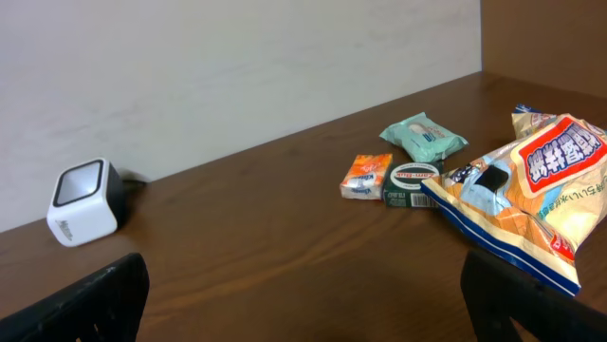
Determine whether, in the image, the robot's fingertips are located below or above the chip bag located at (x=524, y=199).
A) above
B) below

B) below

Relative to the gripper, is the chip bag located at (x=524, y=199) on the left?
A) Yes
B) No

B) No

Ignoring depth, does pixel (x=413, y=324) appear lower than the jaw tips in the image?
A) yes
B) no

A) yes

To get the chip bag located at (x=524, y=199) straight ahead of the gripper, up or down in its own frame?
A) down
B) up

A) down

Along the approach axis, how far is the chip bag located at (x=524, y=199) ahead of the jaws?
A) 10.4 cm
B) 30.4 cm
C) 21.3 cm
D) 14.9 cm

D) 14.9 cm

